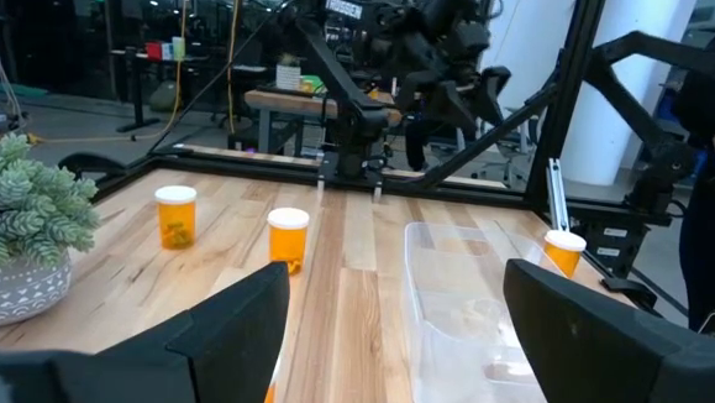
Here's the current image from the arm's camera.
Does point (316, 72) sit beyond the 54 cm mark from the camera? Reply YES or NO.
YES

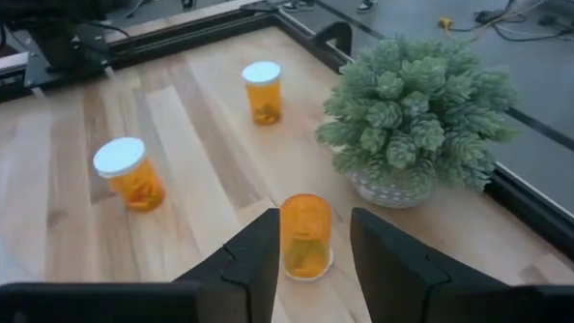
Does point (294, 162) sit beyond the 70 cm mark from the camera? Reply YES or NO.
NO

